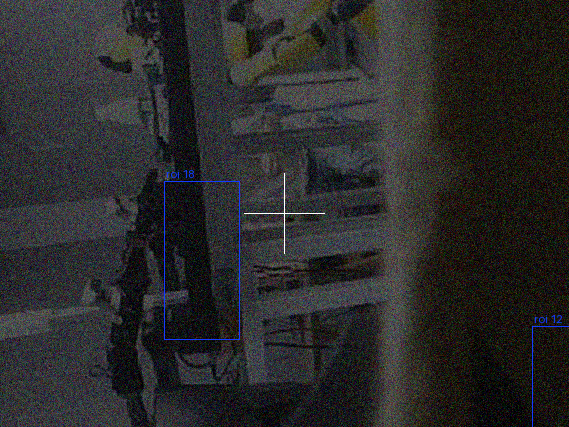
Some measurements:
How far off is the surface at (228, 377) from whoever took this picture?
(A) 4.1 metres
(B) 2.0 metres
B
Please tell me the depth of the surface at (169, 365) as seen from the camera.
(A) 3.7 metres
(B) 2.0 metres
B
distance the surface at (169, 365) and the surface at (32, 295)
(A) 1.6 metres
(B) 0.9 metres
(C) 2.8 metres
C
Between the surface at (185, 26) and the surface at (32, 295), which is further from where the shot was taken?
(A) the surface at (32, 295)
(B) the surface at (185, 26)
A
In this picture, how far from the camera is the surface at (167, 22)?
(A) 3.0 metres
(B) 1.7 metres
B
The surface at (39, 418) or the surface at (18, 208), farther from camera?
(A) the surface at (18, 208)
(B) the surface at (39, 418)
A
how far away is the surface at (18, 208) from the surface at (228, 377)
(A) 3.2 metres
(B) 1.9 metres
A
